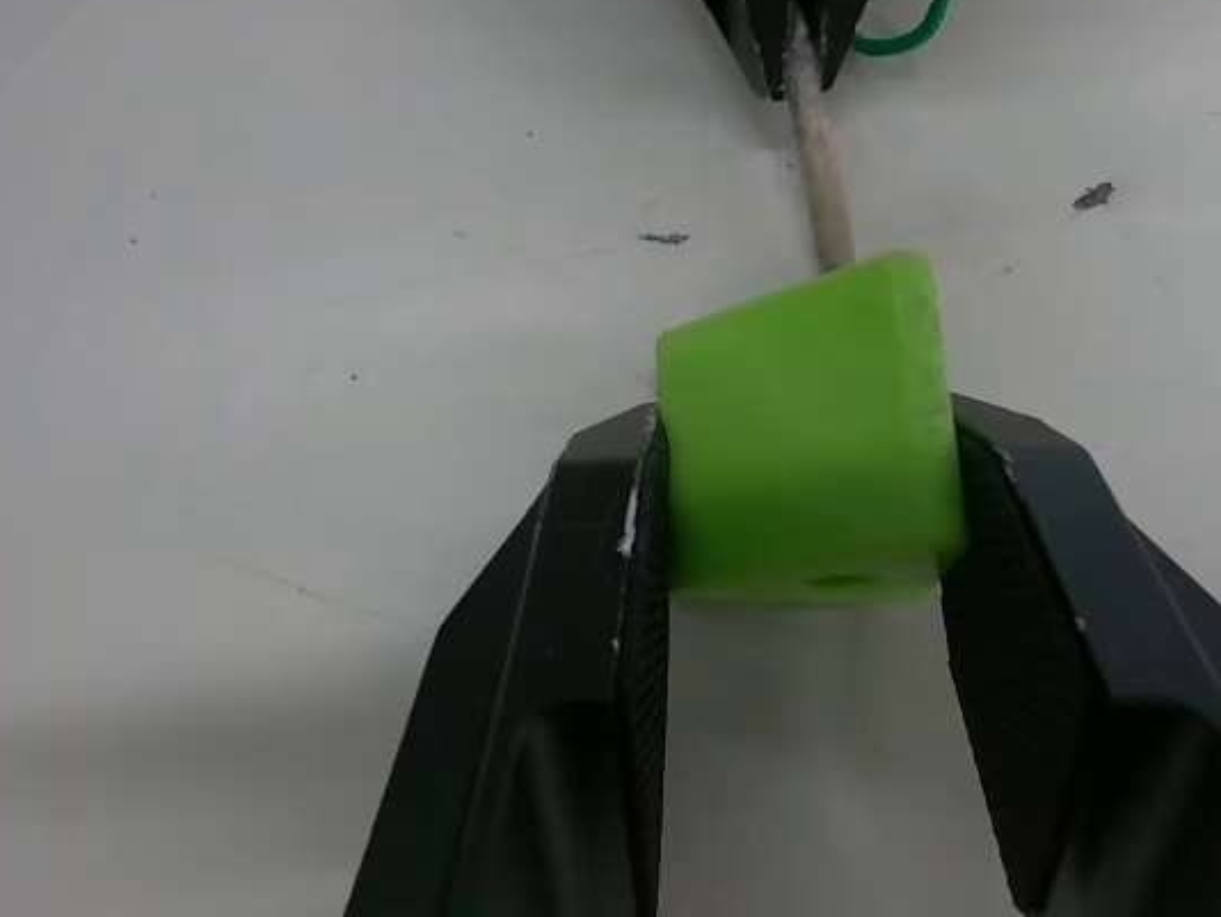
**From this photo, how wide is the light green block at pixel x=805, y=424? Measure in centimetres. Tell me briefly.**
The light green block at pixel x=805, y=424 is roughly 2.7 cm across.

